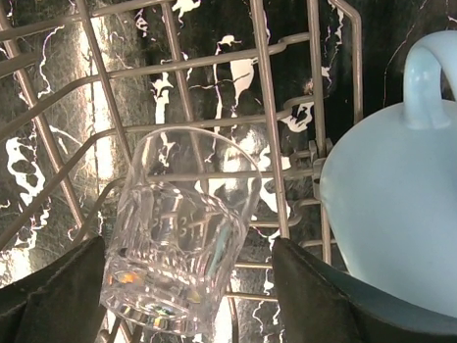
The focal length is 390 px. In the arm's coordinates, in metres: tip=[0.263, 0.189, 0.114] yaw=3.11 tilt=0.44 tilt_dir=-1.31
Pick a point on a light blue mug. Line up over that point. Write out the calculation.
Light blue mug: pixel (411, 183)
Spot straight below the gripper: (187, 247)
Error right in the image: about 0.080 m
Error up in the image: about 0.027 m
Image right, in the arm's axes = (cos(yaw), sin(yaw)) = (cos(3.11), sin(3.11)) = (-1.000, 0.032)
Image up, in the arm's axes = (-sin(yaw), cos(yaw)) = (-0.032, -1.000)
Move = error right * image right + error up * image up = 0.080 * (-1.000, 0.032) + 0.027 * (-0.032, -1.000) = (-0.081, -0.024) m
Goal = tip + move = (0.263, 0.189) + (-0.081, -0.024) = (0.182, 0.165) m
Length of the move = sqrt((-0.081)^2 + (-0.024)^2) = 0.084 m
Lined up before moving (within 0.02 m)? 0.084 >= 0.02, so no
